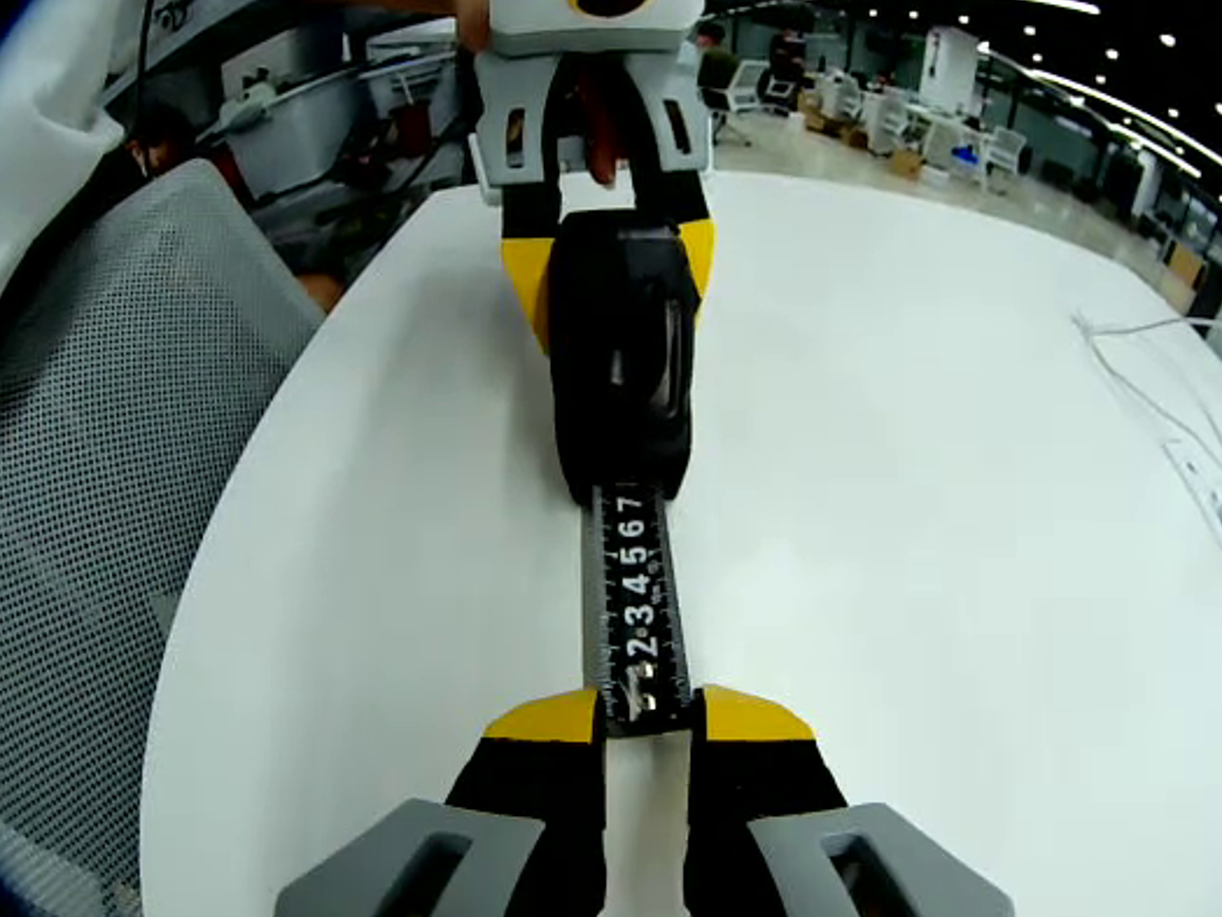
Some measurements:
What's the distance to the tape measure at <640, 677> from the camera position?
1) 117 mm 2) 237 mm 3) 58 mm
1) 117 mm
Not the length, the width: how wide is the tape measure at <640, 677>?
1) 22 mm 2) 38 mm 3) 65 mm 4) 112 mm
1) 22 mm
